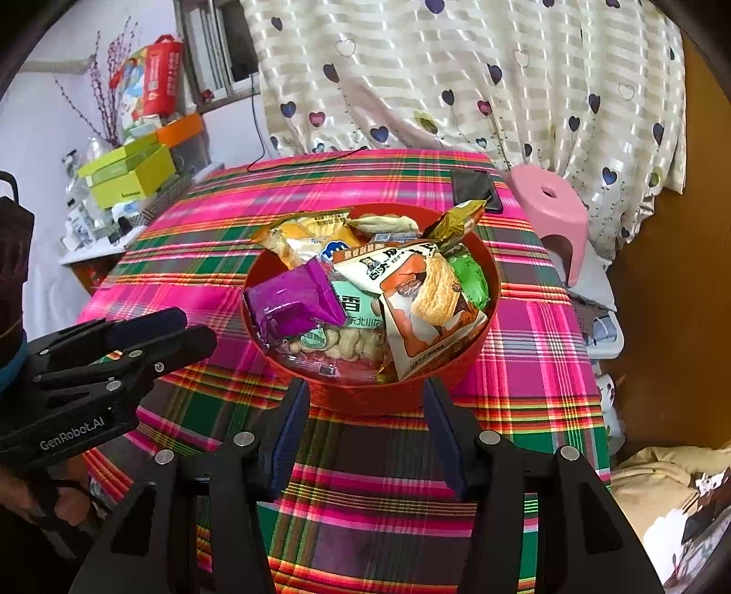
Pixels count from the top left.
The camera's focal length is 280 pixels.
Question: Someone told to hand over the left one of the black phone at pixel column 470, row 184 and the purple packet at pixel column 290, row 304, as seen in this photo, gives the black phone. Was that wrong?
Answer: Yes.

Question: The arm nudges the purple packet at pixel column 290, row 304 directly toward the black phone. In which image direction does the purple packet at pixel column 290, row 304 move, right or left?
Answer: Right.

Question: Judging sizes from this photo as if everything were the same distance away, would you underestimate or overestimate the size of the black phone relative to the purple packet at pixel column 290, row 304?
Answer: Underestimate.

